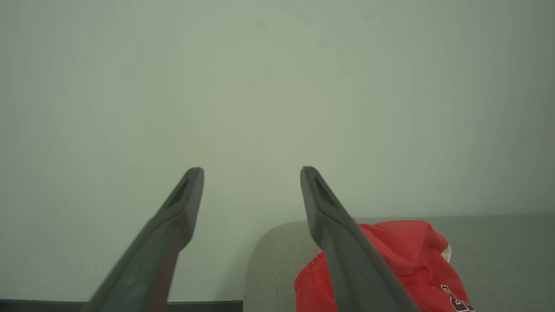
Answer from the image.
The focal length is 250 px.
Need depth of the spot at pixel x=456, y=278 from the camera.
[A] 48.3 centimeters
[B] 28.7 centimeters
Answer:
[B]
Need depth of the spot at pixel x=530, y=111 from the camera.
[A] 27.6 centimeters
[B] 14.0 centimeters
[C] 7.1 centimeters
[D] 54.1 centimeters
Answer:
[D]
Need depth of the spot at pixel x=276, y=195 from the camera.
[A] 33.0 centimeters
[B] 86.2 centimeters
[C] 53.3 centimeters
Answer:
[C]
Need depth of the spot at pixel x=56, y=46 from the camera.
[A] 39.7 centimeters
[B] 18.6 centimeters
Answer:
[A]
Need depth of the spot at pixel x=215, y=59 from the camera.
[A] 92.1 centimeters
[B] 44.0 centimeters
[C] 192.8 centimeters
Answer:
[B]
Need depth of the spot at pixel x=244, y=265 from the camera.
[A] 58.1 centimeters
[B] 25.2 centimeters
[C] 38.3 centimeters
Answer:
[A]
